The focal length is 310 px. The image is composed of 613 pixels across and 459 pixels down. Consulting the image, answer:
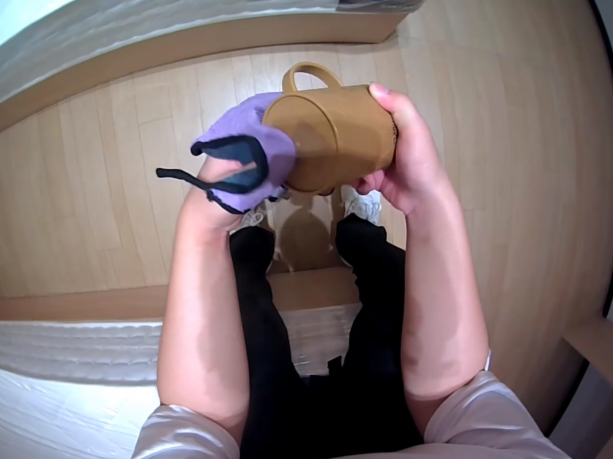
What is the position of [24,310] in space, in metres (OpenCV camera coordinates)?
(-1.253, 0.339, 0.908)

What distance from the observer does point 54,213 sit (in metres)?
0.804

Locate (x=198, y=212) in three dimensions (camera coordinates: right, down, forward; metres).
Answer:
(-0.099, -0.016, 0.272)

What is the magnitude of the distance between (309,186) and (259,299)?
1.021ft

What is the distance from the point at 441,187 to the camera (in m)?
0.259

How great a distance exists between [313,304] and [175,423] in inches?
19.87

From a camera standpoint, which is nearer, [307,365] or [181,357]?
[181,357]

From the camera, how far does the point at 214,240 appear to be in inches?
11.15

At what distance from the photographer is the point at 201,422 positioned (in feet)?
0.852

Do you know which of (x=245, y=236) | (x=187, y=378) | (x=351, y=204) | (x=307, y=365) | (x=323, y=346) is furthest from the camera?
(x=351, y=204)

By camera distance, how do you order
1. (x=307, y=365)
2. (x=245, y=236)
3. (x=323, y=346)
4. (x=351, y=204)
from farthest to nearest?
(x=351, y=204)
(x=245, y=236)
(x=323, y=346)
(x=307, y=365)

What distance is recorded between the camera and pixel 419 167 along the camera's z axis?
0.250m

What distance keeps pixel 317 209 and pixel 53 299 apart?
107.8 cm

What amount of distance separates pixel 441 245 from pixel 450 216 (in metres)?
0.029

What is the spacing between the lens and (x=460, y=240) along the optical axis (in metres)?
0.272

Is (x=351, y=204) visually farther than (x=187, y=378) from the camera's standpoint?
Yes

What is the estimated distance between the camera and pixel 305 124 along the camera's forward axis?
21.7 centimetres

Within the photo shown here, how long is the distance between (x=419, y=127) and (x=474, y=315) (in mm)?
195

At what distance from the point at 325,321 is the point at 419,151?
1.507ft

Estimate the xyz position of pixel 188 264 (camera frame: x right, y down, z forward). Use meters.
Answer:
(-0.112, 0.032, 0.277)

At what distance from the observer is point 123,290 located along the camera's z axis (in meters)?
0.878

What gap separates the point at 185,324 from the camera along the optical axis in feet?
0.908
